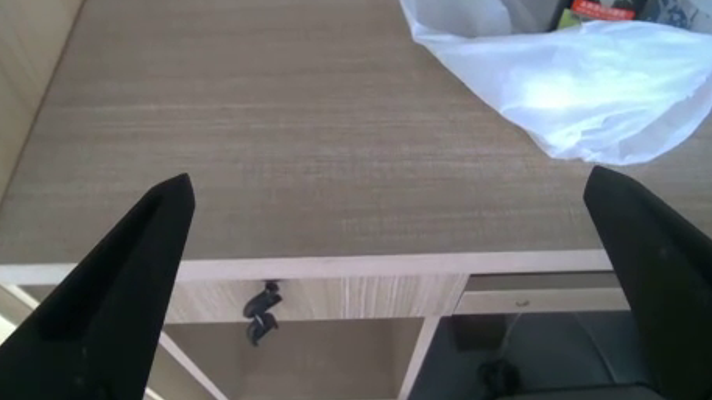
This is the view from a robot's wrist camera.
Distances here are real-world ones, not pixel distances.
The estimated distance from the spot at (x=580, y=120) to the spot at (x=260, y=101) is 21.5 cm.
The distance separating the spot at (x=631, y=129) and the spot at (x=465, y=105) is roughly 10.9 cm.
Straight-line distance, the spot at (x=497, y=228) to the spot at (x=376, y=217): 7.5 cm.
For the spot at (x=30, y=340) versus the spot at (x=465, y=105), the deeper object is the spot at (x=465, y=105).
